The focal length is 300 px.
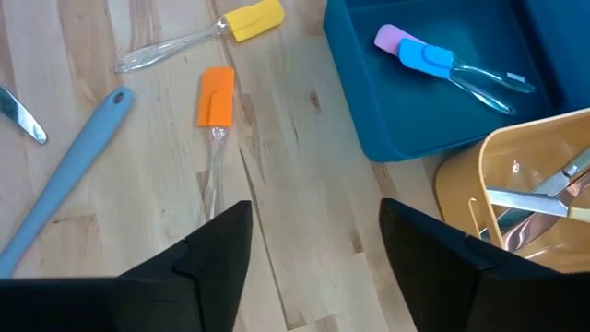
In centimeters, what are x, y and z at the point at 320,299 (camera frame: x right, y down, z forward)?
(2.4, 12.1, 26.7)

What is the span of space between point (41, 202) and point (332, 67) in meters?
0.287

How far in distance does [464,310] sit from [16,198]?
0.322 m

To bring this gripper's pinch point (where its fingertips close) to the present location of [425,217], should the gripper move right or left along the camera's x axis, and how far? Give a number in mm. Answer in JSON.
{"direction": "right", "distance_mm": 29}

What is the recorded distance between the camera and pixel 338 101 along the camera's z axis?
305 mm

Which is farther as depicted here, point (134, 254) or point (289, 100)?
point (289, 100)

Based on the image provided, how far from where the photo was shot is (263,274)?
264 mm

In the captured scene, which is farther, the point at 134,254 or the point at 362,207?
the point at 362,207

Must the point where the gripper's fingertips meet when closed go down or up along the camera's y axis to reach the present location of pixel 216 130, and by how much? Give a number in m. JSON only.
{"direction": "up", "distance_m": 0.050}

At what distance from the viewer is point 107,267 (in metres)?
0.246

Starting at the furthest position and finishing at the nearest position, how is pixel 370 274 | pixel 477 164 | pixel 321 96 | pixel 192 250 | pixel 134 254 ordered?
pixel 321 96 → pixel 370 274 → pixel 134 254 → pixel 477 164 → pixel 192 250

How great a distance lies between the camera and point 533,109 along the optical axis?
333 mm

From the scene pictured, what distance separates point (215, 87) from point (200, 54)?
3.9cm

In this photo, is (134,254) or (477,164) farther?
(134,254)

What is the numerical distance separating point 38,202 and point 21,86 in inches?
4.19

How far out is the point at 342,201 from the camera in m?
0.286

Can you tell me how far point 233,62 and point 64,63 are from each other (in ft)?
0.499

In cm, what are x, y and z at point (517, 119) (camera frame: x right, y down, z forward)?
(24.8, -4.9, 32.9)

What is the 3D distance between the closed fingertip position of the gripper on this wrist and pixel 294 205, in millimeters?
171

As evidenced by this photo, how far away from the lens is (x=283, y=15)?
1.011 ft

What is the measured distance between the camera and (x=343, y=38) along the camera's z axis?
26.8 cm

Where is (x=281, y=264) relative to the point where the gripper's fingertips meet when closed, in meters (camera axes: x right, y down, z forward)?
(-0.021, 0.071, 0.159)

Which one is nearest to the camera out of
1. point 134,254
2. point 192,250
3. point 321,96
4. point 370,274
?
point 192,250

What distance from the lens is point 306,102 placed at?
0.982ft

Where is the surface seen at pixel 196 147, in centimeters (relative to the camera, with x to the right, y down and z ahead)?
(-8.9, -1.5, 27.5)

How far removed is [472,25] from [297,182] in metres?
0.278

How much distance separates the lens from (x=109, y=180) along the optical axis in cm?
25.9
